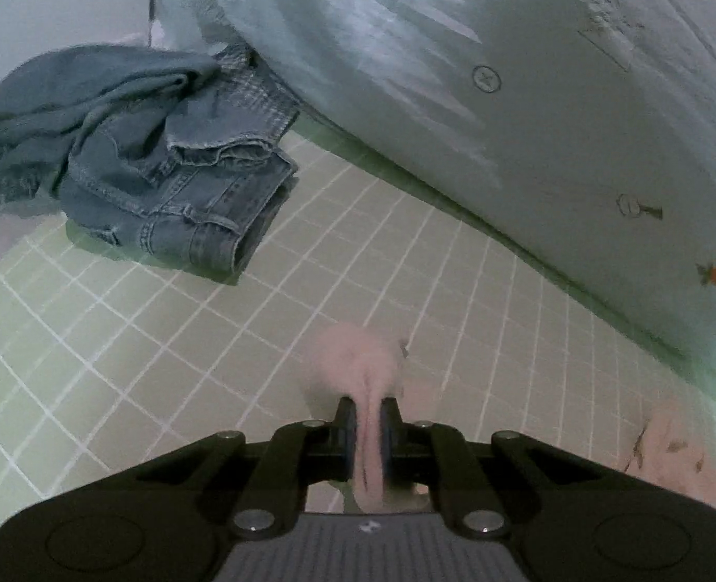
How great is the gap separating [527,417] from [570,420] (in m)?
0.051

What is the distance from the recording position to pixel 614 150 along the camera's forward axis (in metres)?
0.283

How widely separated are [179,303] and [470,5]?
1.172 feet

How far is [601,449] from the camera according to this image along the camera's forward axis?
0.914ft

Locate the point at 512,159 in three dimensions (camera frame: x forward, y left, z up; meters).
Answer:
(0.359, -0.157, 0.136)

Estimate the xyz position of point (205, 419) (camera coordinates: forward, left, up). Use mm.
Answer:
(226, 98, -81)

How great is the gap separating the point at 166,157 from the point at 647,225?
47.0cm

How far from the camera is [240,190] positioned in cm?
34.3

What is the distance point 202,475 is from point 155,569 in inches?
1.20

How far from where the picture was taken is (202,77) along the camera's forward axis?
0.348 meters

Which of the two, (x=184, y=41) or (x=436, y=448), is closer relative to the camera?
(x=436, y=448)

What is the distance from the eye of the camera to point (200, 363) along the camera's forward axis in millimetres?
250

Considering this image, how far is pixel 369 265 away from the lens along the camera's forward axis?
35.3cm

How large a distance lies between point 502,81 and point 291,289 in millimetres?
270

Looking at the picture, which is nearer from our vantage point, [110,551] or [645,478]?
[110,551]

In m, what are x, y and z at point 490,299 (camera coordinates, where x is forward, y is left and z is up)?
(0.366, -0.130, -0.007)

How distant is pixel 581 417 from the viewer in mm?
297

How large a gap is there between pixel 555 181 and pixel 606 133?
0.081 meters

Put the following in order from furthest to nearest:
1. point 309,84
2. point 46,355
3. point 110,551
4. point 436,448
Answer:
1. point 309,84
2. point 46,355
3. point 436,448
4. point 110,551

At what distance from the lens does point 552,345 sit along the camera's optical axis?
0.347 meters

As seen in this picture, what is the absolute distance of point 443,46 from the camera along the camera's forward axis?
311mm

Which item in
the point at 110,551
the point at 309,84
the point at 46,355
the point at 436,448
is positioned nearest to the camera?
the point at 110,551

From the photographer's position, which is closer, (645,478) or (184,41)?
(645,478)
